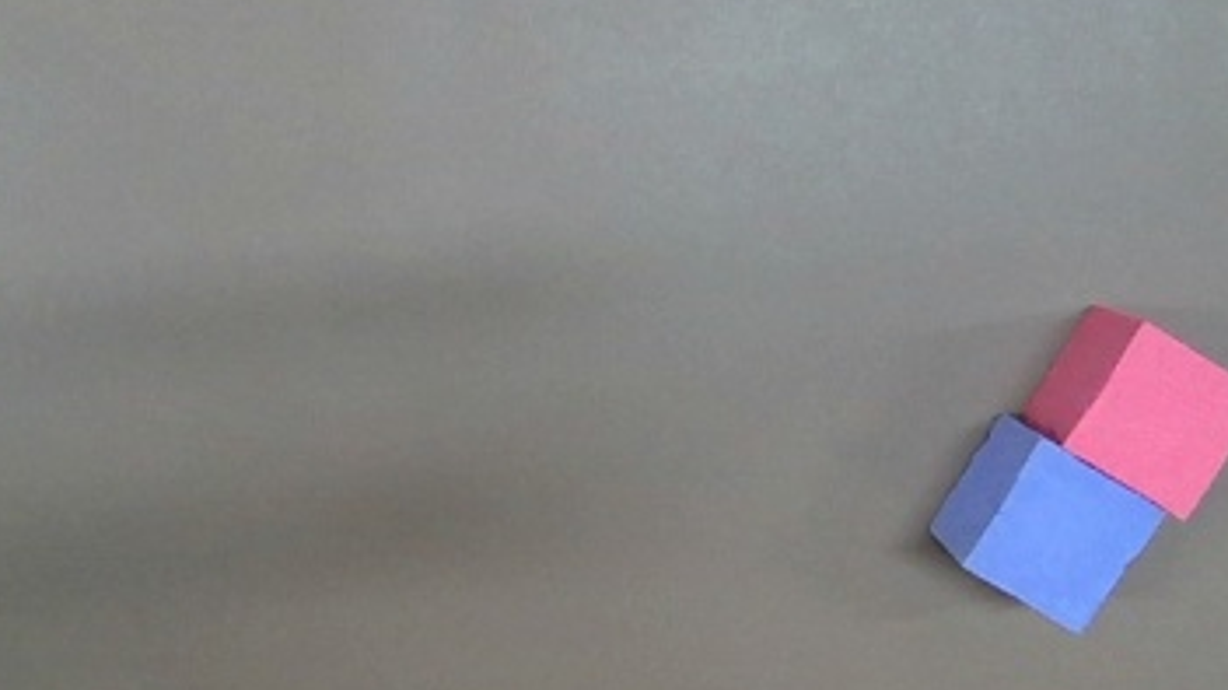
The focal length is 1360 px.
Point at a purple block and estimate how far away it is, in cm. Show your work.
Pixel: (1037, 520)
Edge pixels: (964, 477), (1122, 574)
Size in the image = √((1122 − 964)² + (574 − 477)²) = 185 px
Actual size ≈ 7.3 cm
Depth = focal length × actual size / size in the image = 1360 × 7.3 / 185 = 53.7 cm
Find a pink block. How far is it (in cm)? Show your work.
Pixel: (1131, 397)
Edge pixels: (1061, 356), (1225, 457)
Size in the image = √((1225 − 1061)² + (457 − 356)²) = 193 px
Actual size ≈ 7.5 cm
Depth = focal length × actual size / size in the image = 1360 × 7.5 / 193 = 52.8 cm
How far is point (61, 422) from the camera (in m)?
0.614
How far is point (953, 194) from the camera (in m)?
0.580
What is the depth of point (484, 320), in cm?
59.8
